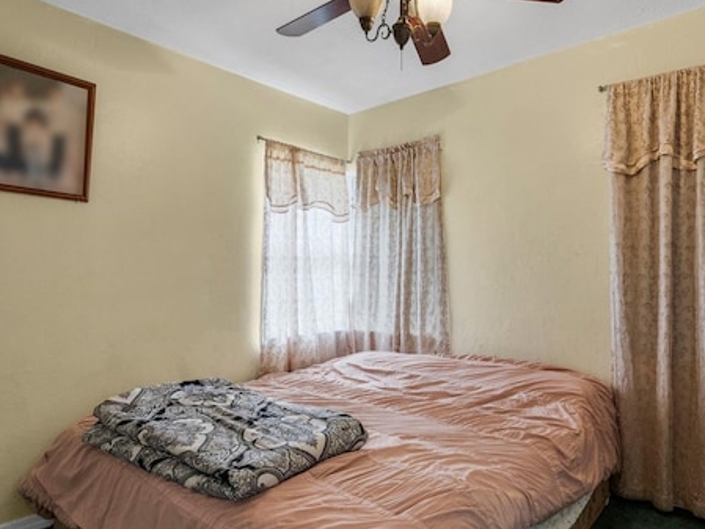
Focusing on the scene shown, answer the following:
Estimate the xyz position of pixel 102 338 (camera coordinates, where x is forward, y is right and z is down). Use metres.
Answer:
(2.57, -1.30, 0.39)

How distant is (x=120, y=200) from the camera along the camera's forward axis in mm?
2675

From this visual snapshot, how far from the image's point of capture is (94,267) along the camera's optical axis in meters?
2.56

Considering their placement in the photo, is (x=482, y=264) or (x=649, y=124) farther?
(x=482, y=264)

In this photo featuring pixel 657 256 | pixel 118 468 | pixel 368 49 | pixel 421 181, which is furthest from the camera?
pixel 421 181

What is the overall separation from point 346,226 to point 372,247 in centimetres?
33

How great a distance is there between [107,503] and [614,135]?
287 centimetres

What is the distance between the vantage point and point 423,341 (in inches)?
131

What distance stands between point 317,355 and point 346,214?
1.15 meters

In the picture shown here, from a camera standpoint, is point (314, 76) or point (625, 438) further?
point (314, 76)

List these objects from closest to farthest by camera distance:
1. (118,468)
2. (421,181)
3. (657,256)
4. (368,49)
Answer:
(118,468), (657,256), (368,49), (421,181)

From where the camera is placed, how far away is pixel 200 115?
303 centimetres

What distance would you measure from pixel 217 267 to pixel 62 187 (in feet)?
3.04

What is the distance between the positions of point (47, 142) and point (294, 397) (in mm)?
1723

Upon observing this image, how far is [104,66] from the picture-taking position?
2.64 metres

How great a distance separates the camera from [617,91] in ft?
8.23

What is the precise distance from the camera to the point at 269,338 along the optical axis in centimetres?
324

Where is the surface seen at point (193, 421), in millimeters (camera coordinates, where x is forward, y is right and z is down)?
(1765, -581, 585)

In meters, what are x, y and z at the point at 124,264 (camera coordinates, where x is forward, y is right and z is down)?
(2.67, -1.23, 0.01)

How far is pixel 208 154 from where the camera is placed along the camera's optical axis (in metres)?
3.06

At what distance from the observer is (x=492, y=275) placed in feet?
10.00

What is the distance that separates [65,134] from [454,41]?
6.90ft
